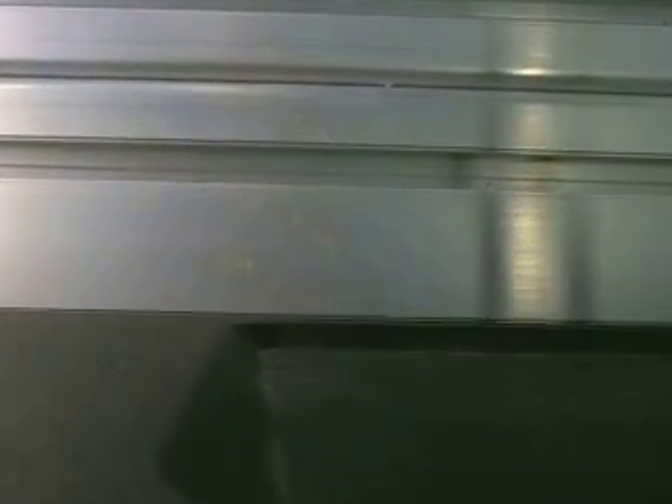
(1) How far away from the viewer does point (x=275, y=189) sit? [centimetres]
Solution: About 19.5 cm.
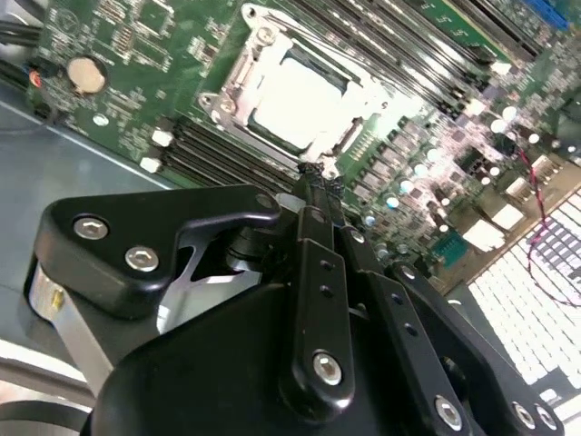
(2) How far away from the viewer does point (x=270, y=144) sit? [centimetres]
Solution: About 22.9 cm.
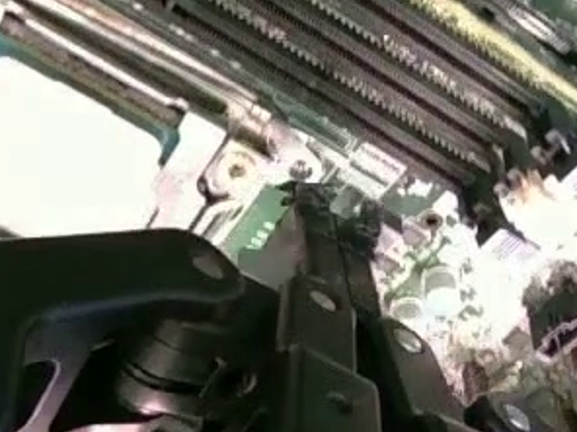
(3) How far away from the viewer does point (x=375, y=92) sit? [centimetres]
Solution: About 15.9 cm.
